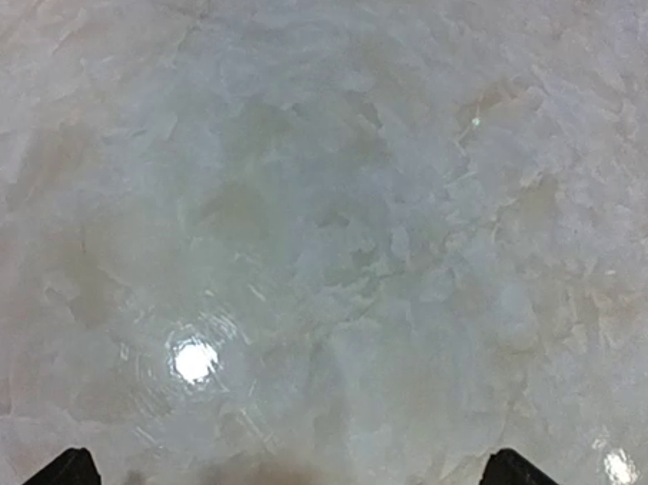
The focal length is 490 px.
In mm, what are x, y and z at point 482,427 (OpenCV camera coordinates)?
(59, 68, 165)

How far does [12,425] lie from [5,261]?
6.0 cm

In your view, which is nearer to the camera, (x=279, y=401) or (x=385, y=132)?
(x=279, y=401)

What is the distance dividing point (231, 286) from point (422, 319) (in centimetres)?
7.1

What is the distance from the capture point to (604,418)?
0.18 meters

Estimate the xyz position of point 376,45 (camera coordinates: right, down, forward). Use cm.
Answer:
(2.7, -9.7, 22.7)

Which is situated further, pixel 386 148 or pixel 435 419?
pixel 386 148

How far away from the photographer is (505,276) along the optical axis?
191mm

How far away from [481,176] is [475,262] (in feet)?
0.14

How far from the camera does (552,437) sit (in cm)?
16.9

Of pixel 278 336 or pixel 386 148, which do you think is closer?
pixel 278 336

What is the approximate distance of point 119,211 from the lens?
0.17m

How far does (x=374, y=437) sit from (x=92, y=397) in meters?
0.10

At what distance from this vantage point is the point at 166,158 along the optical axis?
0.594ft

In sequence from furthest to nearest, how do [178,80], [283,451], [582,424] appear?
[178,80]
[582,424]
[283,451]

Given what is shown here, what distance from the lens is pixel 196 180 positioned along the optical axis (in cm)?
18.0

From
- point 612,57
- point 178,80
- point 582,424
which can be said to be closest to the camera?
point 582,424

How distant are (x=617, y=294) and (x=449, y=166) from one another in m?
0.10

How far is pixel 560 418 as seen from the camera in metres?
0.17

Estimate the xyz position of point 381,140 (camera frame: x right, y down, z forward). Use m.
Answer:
(0.025, -0.043, 0.204)

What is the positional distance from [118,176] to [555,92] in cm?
22.9

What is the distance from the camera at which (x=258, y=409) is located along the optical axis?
0.15 meters

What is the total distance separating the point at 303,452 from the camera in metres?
0.15
